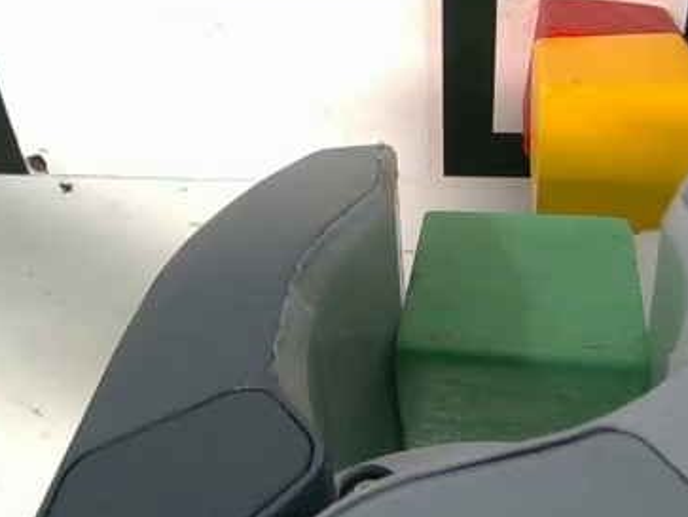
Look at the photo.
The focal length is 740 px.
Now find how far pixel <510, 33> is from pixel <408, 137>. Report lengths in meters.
0.05 meters

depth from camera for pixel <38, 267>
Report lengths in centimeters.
34 centimeters

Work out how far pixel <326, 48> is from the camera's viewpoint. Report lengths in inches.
10 inches

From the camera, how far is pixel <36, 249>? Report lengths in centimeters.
33 centimeters

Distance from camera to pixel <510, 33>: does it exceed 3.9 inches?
yes

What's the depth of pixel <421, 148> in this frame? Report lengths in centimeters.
27 centimeters

